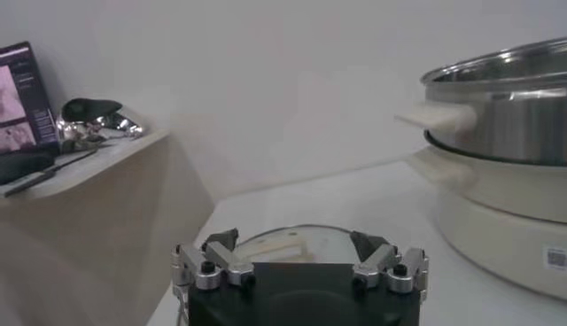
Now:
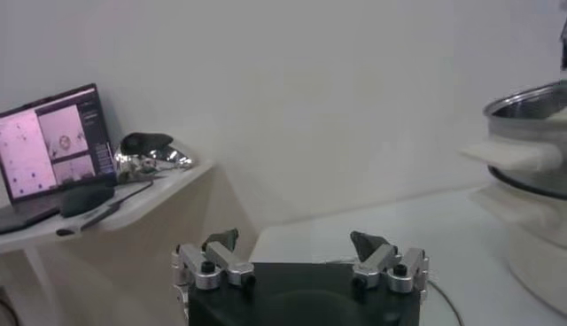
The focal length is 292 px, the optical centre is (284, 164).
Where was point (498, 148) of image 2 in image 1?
[427, 111]
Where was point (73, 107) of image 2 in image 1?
[5, 68]
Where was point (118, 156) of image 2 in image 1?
[60, 123]
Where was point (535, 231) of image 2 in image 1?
[457, 190]
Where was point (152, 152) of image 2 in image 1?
[99, 120]
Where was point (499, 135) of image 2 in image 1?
[432, 99]
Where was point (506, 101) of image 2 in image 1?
[443, 70]
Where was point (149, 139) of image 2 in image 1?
[94, 105]
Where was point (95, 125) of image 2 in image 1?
[32, 89]
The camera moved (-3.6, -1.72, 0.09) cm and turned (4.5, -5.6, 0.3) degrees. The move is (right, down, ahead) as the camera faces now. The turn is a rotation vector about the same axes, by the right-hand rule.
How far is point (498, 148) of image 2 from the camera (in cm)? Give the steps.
Match in image 1: (427, 111)
Lens distortion: small
With the camera's turn undone = (427, 111) rotated by (-4.5, 5.6, -0.3) degrees = (462, 131)
Shift in x = 462 − 498 = -36 px
Pixels from centre = 462 − 284 = 178 px
Depth = (focal length × move right − pixels from centre × move ahead) / shift = (292 × (-3.6) − 178 × 0.09) / (-36) = (-1051.2 − 16.02) / (-36) = -1067.22 / (-36) = 29.6 cm
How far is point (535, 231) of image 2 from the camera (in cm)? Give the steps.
Match in image 1: (457, 190)
Lens distortion: small
With the camera's turn undone = (457, 190) rotated by (-4.5, 5.6, -0.3) degrees = (500, 215)
Shift in x = 500 − 535 = -35 px
Pixels from centre = 500 − 284 = 216 px
Depth = (focal length × move right − pixels from centre × move ahead) / shift = (292 × (-3.6) − 216 × 0.09) / (-35) = (-1051.2 − 19.44) / (-35) = -1070.64 / (-35) = 30.6 cm
